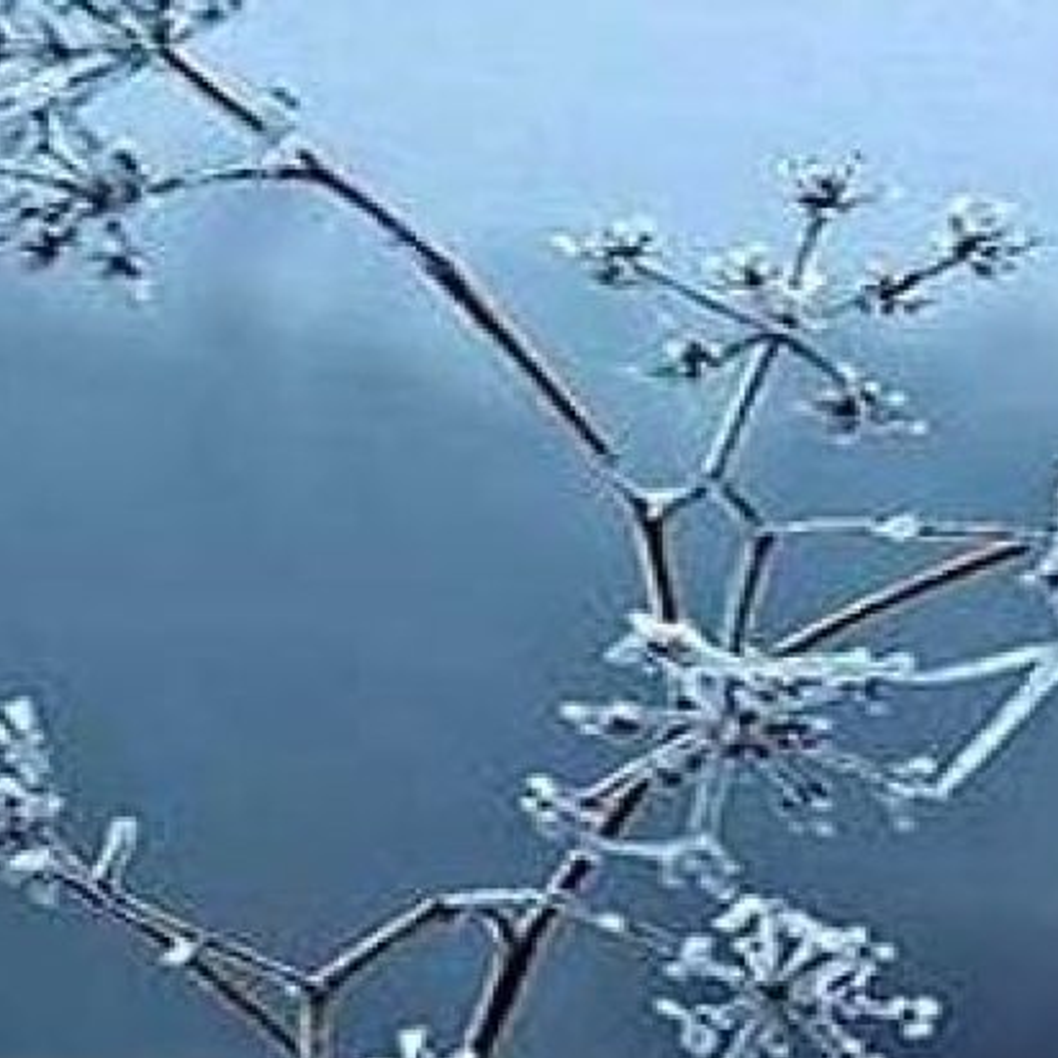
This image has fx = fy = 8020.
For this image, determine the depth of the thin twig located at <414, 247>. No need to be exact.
70 cm or so.
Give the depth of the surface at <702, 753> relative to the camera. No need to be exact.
Around 65 cm.
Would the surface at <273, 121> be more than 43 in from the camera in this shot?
No
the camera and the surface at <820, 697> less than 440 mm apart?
No
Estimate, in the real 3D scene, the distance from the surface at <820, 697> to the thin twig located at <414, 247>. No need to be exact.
It comes to 7 cm.
